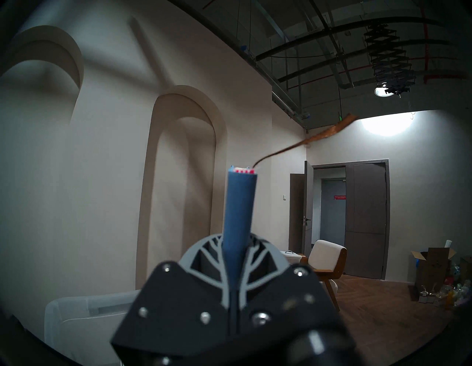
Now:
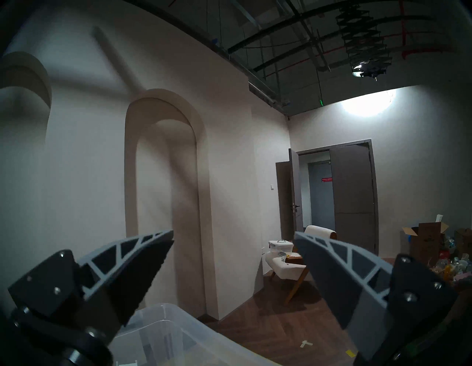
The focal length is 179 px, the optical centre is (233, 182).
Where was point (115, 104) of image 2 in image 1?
[144, 94]
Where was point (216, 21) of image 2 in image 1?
[246, 29]
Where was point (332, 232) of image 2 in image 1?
[342, 248]
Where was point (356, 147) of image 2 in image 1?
[372, 166]
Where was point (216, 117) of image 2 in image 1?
[238, 121]
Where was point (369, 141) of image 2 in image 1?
[386, 161]
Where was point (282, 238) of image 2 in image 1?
[290, 249]
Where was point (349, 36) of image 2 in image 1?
[375, 53]
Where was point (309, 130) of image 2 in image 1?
[327, 145]
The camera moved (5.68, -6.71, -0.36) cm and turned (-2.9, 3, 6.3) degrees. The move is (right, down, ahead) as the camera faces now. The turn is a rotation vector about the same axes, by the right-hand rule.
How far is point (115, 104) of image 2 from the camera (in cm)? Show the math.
Match in image 1: (144, 94)
Lens distortion: too large to triangulate
Depth by eye ≈ 115.7 cm
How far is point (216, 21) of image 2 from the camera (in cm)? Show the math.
Match in image 1: (246, 29)
Lens distortion: too large to triangulate
Depth by eye ≈ 267.6 cm
